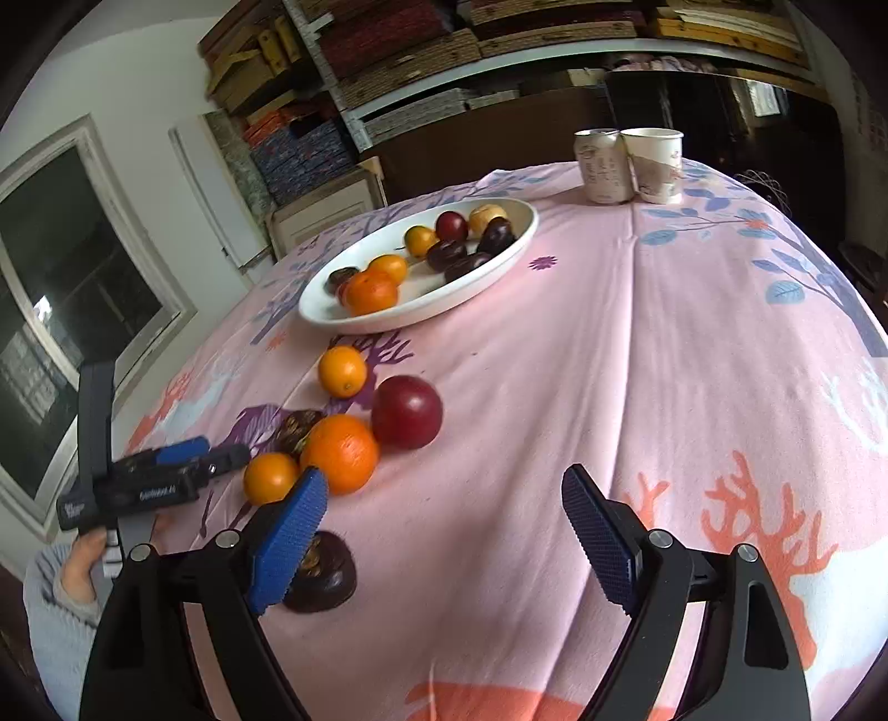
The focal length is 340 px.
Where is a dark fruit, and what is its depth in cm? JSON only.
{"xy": [408, 409], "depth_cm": 16.7}
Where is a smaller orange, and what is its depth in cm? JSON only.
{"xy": [340, 369], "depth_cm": 22.6}
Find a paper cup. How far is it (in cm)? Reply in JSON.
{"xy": [655, 148], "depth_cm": 24.5}
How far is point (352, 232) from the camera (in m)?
0.589
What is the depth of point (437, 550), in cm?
14.0
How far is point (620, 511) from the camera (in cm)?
8.0
